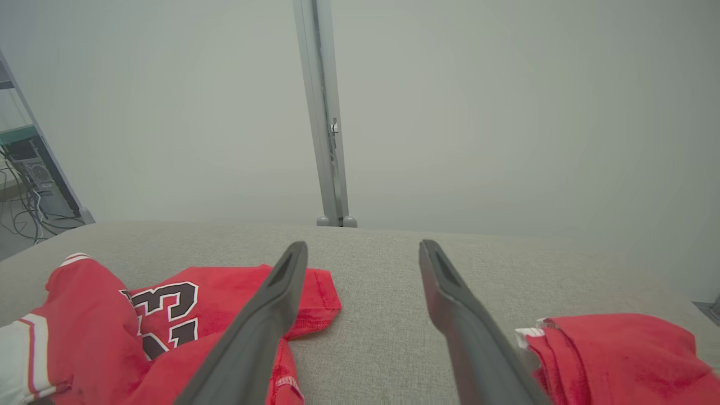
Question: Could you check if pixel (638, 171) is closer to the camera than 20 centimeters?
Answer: No.

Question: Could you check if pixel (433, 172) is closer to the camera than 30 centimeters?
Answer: No.

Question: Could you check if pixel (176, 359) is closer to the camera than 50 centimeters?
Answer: Yes.

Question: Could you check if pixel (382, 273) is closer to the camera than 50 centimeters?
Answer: Yes.

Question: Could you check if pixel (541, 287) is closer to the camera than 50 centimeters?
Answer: Yes.

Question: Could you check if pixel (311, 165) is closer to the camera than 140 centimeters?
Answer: Yes.

